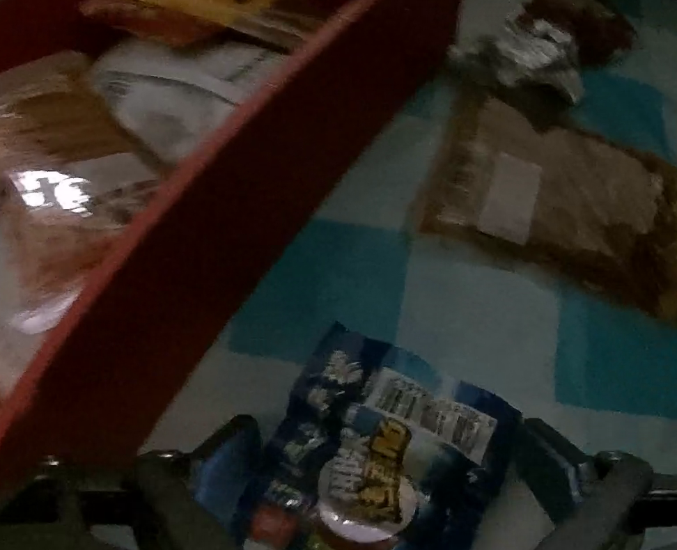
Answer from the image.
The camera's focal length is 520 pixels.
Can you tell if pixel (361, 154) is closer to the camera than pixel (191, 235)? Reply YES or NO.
NO

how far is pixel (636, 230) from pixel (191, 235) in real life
approx. 162mm

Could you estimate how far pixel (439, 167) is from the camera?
approx. 195mm

